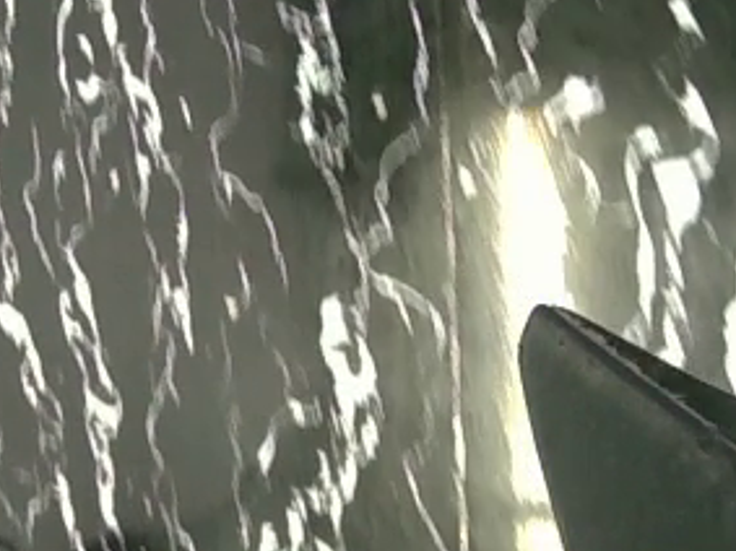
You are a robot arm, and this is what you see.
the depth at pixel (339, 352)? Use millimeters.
464 mm, roughly.
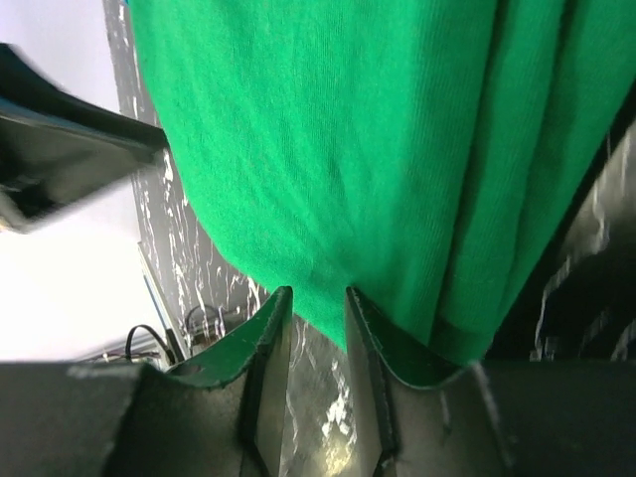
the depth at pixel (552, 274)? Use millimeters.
87 mm, roughly.
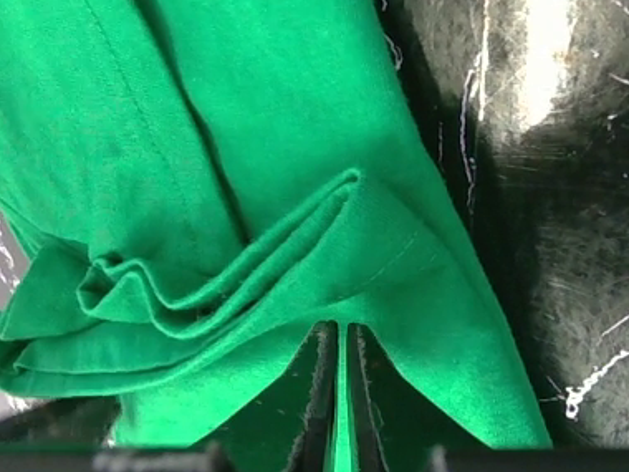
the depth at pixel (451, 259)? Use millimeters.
138 mm, roughly.
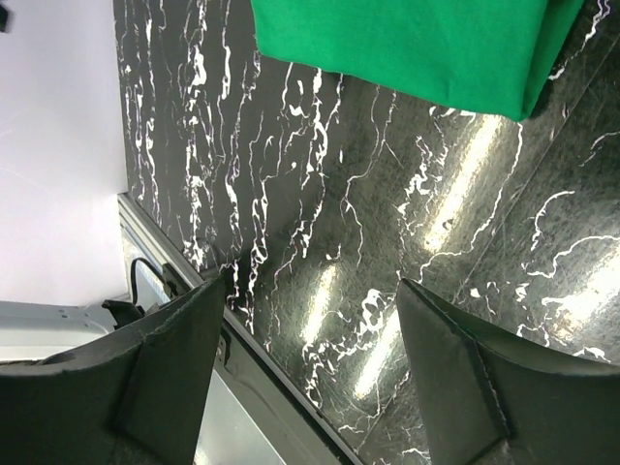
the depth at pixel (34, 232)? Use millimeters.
686 mm, roughly.
